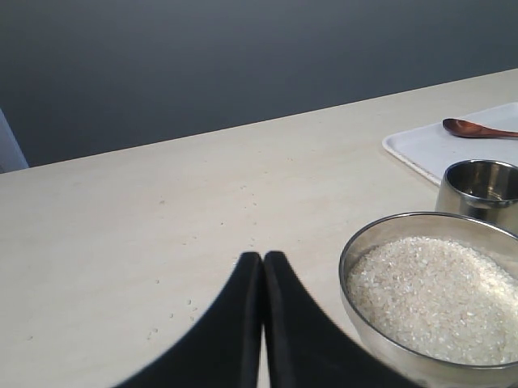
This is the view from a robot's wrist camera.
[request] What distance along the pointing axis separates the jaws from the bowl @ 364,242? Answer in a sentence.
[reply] Looking down the gripper's axis, the fingertips are behind the bowl @ 364,242 by 172 millimeters.
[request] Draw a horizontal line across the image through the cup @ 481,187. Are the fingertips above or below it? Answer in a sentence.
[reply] The fingertips appear below the cup @ 481,187 in the image.
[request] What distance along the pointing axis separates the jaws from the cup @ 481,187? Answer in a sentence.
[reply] Looking down the gripper's axis, the fingertips are behind the cup @ 481,187 by 268 millimeters.
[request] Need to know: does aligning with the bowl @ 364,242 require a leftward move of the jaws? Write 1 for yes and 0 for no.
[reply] 0
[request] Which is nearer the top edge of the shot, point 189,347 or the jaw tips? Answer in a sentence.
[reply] The jaw tips are nearer the top of the shot than point 189,347.
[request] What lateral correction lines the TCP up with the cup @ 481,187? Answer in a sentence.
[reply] To be in line with the cup @ 481,187, the fingertips should slide 220 millimeters right.
